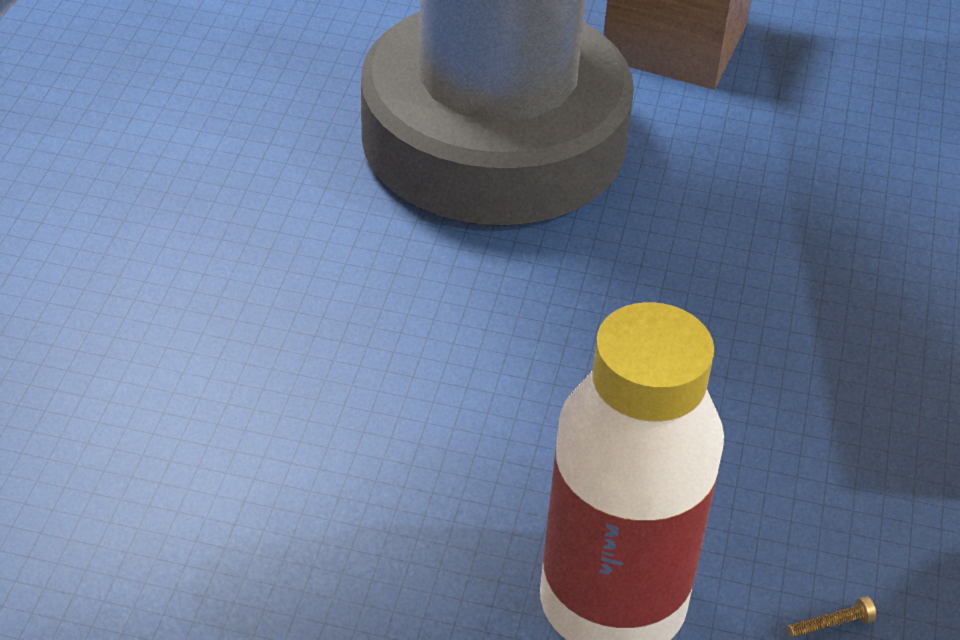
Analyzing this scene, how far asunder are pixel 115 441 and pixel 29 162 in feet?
0.474

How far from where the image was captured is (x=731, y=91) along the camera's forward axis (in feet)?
2.278

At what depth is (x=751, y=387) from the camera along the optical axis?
581 mm

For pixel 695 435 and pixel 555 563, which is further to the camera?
pixel 555 563

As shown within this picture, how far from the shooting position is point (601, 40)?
65.6cm

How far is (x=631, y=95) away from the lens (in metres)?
0.639

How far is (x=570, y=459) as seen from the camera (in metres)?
0.458

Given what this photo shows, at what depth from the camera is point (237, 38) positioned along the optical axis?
0.705 m

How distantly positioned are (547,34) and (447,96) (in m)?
0.046

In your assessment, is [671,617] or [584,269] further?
[584,269]

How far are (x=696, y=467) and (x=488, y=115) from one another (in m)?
0.207

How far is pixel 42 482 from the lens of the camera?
54.0cm

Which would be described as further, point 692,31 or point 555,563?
point 692,31

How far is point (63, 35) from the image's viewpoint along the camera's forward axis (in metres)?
0.702

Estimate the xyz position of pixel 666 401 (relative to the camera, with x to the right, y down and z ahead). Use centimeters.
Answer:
(4.7, 2.1, 43.5)

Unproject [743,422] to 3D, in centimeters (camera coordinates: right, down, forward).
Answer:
(8.7, 3.4, 57.0)

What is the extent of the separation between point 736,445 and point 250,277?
17.9 centimetres

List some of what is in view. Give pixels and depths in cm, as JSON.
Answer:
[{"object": "bolt", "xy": [855, 612], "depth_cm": 51.2}]
